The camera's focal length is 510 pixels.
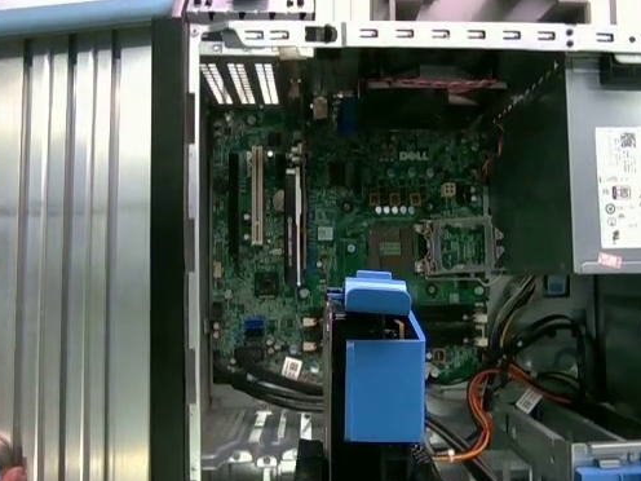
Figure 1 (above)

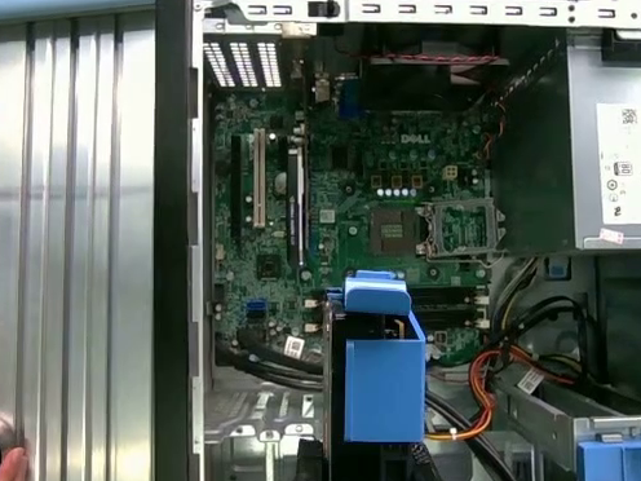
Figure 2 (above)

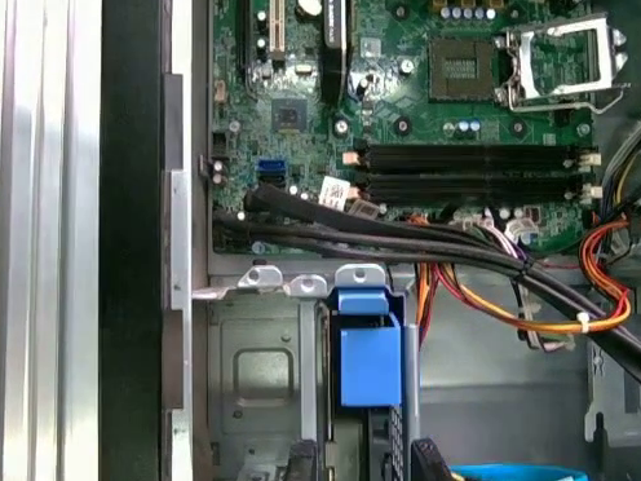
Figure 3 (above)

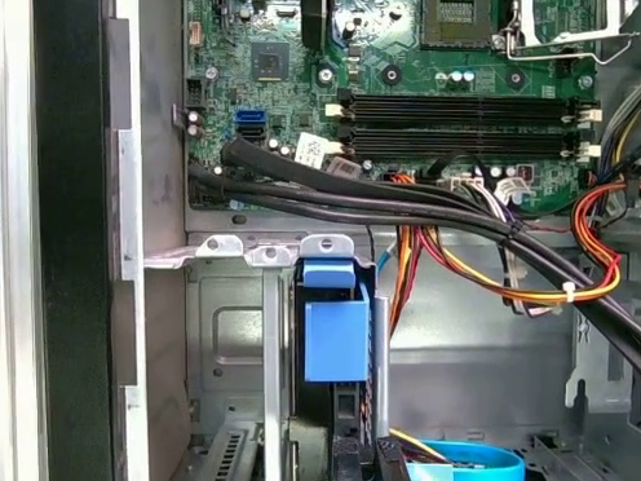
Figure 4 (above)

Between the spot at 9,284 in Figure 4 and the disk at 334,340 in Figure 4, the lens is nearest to the disk at 334,340 in Figure 4.
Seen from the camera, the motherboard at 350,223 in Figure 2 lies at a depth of 45.6 cm.
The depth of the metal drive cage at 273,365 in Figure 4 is 16.9 cm.
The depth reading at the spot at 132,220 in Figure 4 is 15.3 cm.
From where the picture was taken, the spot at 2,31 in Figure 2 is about 48.0 cm away.
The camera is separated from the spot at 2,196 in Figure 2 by 47.0 cm.
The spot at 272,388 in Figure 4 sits 16.9 cm from the camera.
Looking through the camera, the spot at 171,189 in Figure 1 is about 30.0 cm away.
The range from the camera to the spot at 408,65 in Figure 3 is 32.5 cm.
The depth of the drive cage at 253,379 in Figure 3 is 32.2 cm.
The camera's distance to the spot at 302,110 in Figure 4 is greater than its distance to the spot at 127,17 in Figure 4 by 15.0 cm.
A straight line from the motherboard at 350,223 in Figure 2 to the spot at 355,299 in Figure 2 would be 33.2 cm long.
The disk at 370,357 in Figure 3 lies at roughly 17.3 cm from the camera.
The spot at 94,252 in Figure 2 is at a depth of 46.7 cm.
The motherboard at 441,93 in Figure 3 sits 32.4 cm from the camera.
